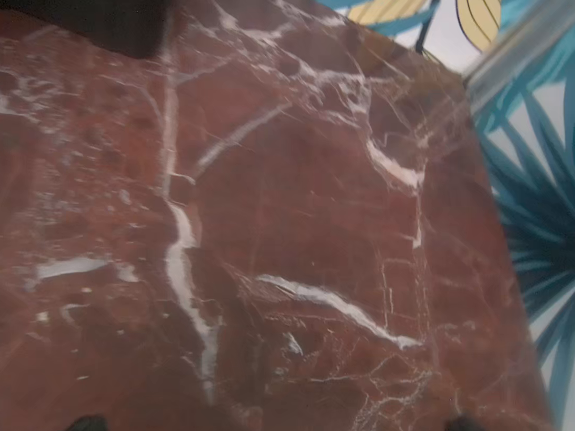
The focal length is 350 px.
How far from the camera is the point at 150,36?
0.26m

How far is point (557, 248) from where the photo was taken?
0.38m

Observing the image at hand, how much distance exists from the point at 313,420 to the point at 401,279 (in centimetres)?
12.5

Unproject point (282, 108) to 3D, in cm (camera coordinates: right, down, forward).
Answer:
(-0.5, -8.6, 31.2)

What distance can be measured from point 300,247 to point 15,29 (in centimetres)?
23.9

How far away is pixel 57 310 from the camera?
0.17 metres

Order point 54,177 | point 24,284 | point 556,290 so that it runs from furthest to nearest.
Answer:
point 556,290 → point 54,177 → point 24,284

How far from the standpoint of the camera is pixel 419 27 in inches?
18.63

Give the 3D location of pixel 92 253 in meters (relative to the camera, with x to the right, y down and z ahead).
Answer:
(-0.110, 0.020, 0.193)

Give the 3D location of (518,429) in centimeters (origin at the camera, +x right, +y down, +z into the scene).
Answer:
(16.9, 14.7, 26.2)

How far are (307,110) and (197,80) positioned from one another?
0.322 feet

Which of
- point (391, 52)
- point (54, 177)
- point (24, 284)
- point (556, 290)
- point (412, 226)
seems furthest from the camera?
point (391, 52)

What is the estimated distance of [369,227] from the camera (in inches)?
11.48

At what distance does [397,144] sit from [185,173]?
0.710 ft

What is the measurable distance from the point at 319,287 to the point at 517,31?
420 millimetres

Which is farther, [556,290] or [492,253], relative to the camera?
[556,290]

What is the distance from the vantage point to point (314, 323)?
9.11 inches

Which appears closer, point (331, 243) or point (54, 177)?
point (54, 177)

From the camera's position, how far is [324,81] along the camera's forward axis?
35.4 cm

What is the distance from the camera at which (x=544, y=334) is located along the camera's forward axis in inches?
14.48

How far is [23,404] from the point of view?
0.15 metres

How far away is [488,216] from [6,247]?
0.40m

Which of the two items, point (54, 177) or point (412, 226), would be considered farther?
point (412, 226)
